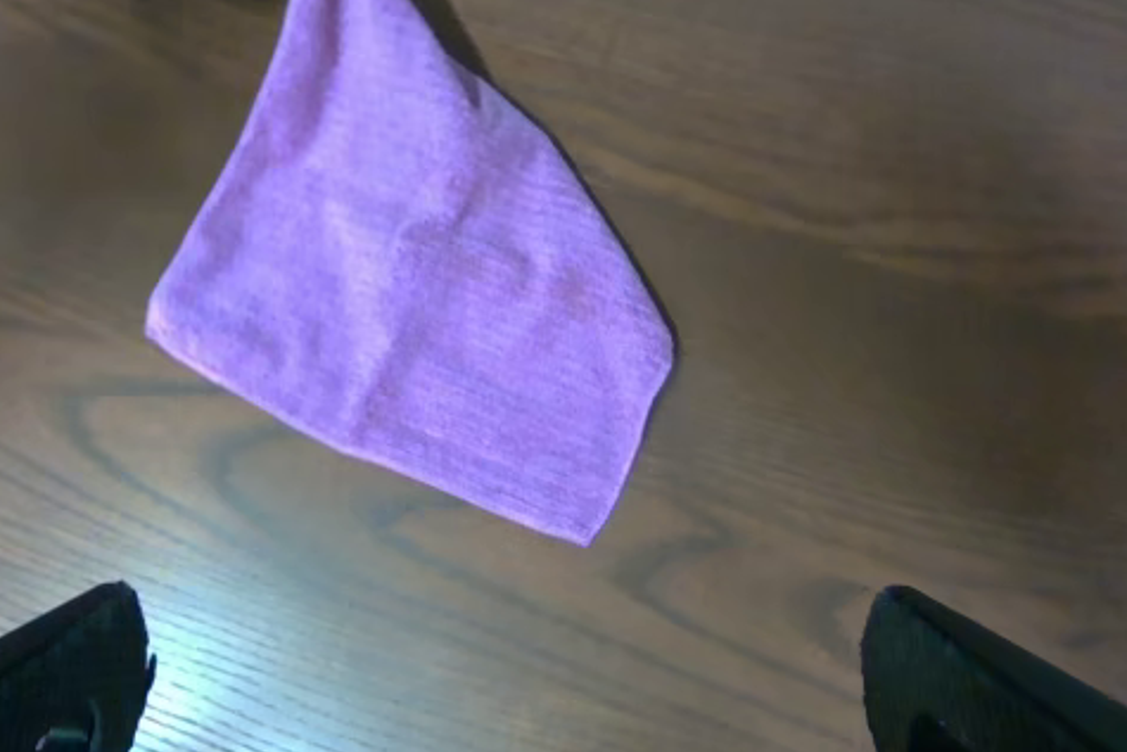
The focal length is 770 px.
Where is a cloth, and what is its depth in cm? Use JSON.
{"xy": [402, 295], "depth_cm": 43.6}
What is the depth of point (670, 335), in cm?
43.5
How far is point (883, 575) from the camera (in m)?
0.400
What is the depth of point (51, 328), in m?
0.448
